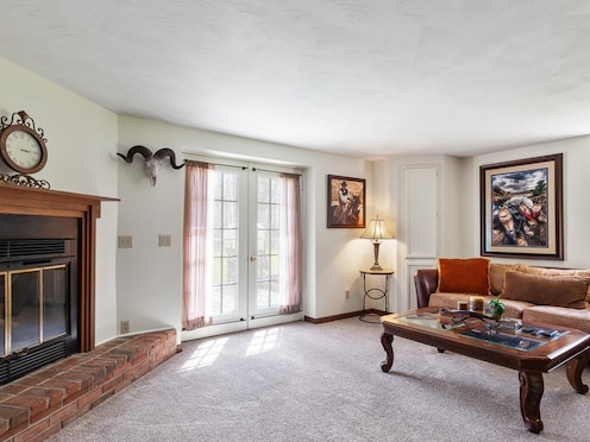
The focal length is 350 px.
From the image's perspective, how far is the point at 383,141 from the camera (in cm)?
423

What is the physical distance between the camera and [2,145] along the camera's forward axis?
217 centimetres

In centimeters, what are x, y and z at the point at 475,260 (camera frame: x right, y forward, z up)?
(225, 431, -50)

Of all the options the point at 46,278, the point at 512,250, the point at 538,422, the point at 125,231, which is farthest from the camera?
the point at 512,250

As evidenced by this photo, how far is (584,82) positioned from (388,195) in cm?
271

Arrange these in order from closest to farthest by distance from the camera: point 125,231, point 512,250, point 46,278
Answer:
point 46,278 < point 125,231 < point 512,250

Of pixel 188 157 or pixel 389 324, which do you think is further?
pixel 188 157

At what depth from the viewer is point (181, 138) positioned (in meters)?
3.60

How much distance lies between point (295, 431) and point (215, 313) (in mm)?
2176

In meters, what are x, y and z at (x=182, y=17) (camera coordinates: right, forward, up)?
(-0.57, 1.80, 1.04)

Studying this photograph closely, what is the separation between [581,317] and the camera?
302 centimetres

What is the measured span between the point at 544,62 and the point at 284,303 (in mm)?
3620

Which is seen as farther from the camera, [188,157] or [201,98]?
[188,157]

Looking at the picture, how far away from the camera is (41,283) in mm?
2443

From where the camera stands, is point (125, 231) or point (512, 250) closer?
point (125, 231)

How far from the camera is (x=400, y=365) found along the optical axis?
123 inches

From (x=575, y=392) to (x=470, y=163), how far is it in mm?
3285

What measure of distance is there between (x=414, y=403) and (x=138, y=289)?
2572 mm

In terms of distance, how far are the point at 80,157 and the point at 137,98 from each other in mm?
675

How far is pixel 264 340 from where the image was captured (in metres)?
3.85

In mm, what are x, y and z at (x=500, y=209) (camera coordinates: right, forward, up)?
(2759, 4661, 146)

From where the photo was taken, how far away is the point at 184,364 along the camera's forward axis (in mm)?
3112

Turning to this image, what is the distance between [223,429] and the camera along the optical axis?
6.81 feet
